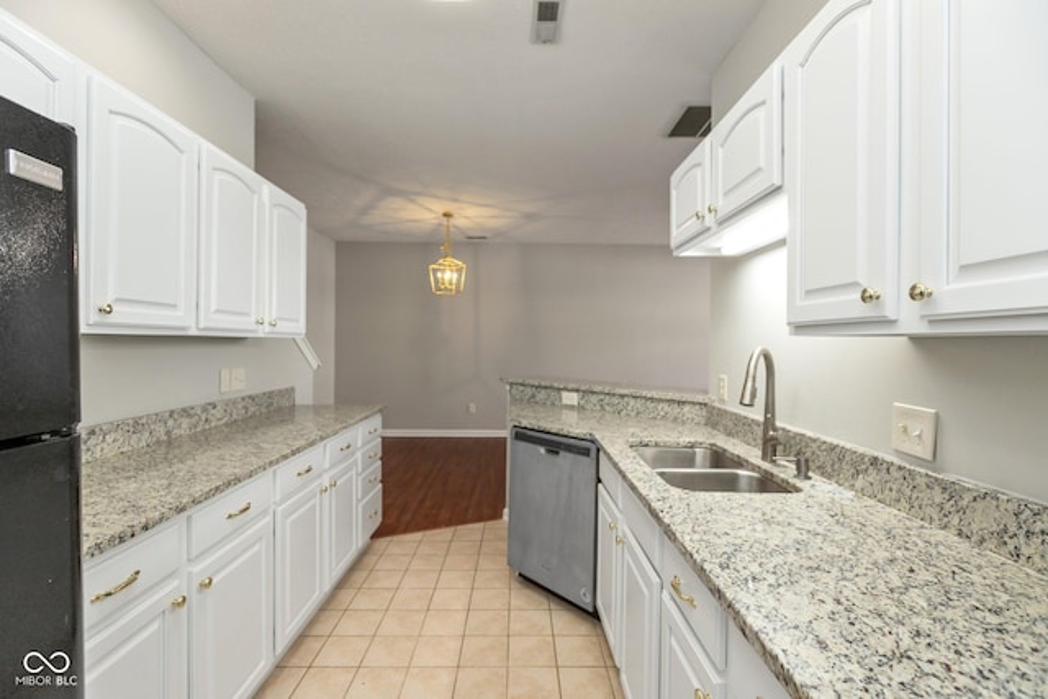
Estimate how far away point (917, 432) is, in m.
1.137
